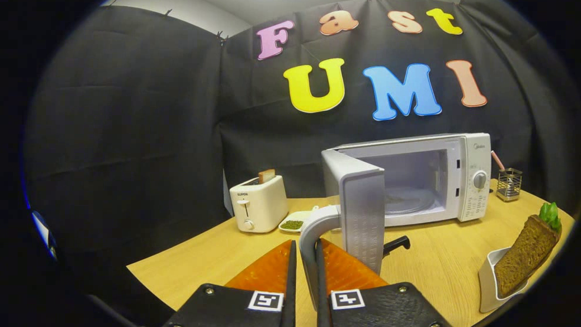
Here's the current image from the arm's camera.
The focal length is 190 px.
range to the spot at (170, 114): 30.8in
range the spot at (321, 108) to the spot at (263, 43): 24.7in
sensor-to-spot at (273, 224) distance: 21.8in
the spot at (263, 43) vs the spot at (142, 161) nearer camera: the spot at (142, 161)
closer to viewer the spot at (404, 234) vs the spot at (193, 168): the spot at (404, 234)
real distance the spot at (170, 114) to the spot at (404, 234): 41.5in
